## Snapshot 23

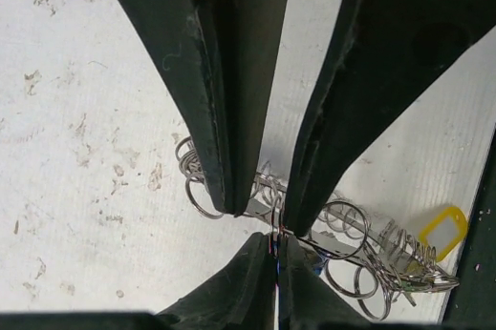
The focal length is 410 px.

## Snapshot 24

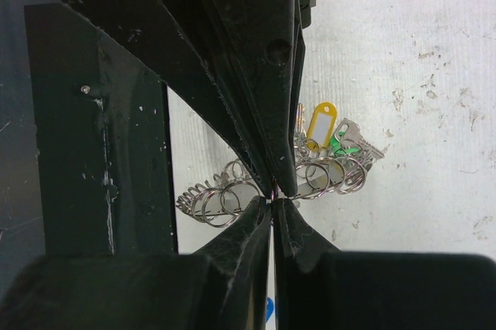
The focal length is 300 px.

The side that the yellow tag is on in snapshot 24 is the right.
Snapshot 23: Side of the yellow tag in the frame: right.
